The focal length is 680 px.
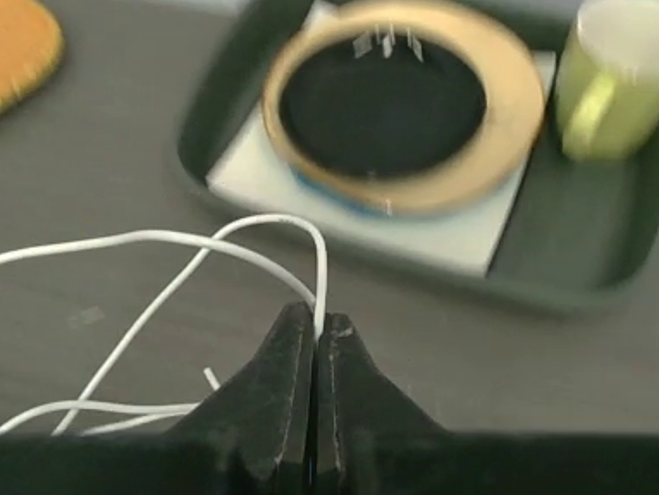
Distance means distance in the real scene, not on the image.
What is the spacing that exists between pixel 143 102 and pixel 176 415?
11.02 inches

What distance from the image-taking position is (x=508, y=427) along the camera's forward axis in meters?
0.434

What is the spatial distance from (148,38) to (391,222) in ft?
1.027

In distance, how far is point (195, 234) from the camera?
0.512 m

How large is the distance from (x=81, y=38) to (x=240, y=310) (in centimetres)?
32.3

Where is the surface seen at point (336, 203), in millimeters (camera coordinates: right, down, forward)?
(5, -31, 477)

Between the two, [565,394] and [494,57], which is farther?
[494,57]

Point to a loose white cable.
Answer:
[121, 239]

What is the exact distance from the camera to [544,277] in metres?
0.480

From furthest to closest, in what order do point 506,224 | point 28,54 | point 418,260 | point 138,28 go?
point 138,28 > point 28,54 > point 506,224 > point 418,260

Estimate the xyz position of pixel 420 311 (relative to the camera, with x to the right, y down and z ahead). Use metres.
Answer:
(0.064, 0.046, 0.477)

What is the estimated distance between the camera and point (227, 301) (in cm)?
48.5

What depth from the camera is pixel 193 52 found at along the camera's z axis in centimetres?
61.0

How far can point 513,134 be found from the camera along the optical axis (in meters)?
0.466

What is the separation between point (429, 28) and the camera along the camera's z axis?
52.4 centimetres

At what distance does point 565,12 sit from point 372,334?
29.7 centimetres

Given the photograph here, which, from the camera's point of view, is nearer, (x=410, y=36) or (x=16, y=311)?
(x=16, y=311)

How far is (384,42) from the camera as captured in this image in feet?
1.699
